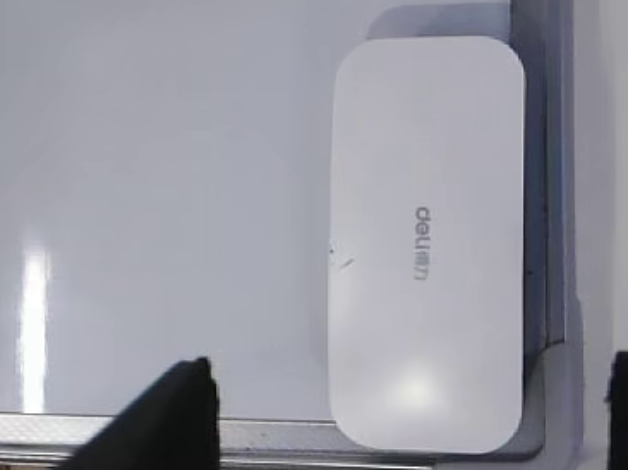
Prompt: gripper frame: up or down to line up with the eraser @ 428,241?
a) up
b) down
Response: b)

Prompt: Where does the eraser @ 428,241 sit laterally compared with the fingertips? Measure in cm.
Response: 0.9 cm to the right

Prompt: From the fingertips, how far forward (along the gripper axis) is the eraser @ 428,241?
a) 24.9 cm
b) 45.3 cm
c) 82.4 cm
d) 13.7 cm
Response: d)

